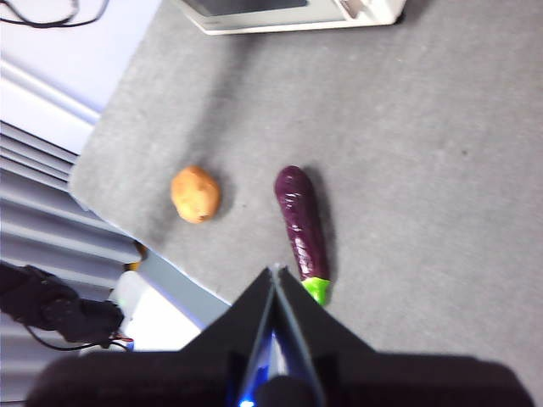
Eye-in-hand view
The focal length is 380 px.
Judging by the image, how wide do you think the potato near x=196, y=193 is?
~64 millimeters.
between the potato near x=196, y=193 and the table near x=424, y=127 which is further from camera
The potato.
From the potato near x=196, y=193, how far is the table near x=424, y=127?
~292 millimeters.
